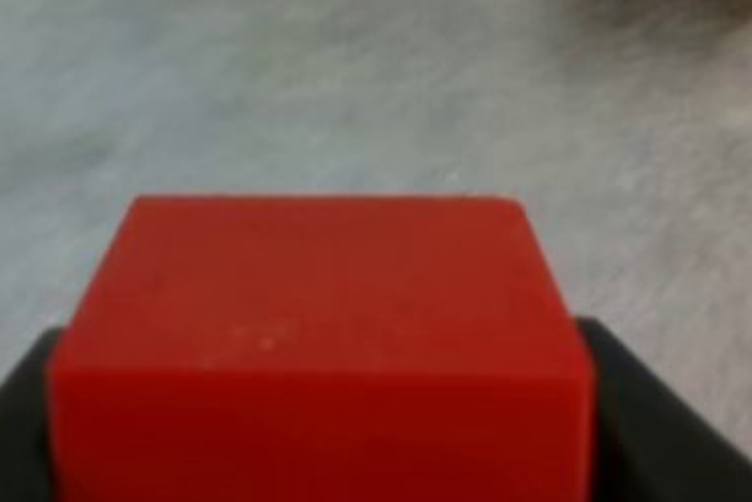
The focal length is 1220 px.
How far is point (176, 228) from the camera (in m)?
0.12
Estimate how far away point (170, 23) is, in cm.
27.5
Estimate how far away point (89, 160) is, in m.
0.27
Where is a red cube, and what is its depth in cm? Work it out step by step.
Pixel: (301, 386)
Endpoints: (49, 385), (591, 385)
Size in the image = 591 − 49 = 542 px
True size ≈ 4.1 cm
Depth = focal length × true size ÷ size in the image = 1220 × 4.1 ÷ 542 = 9.2 cm
